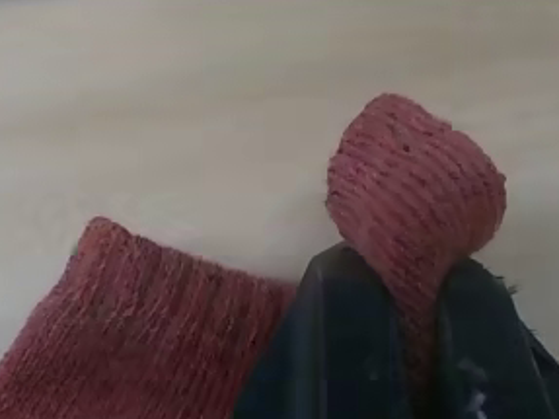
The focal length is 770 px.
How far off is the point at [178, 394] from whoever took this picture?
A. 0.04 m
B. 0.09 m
B.
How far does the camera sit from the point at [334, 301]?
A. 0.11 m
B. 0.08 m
B.
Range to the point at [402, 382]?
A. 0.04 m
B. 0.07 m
B.
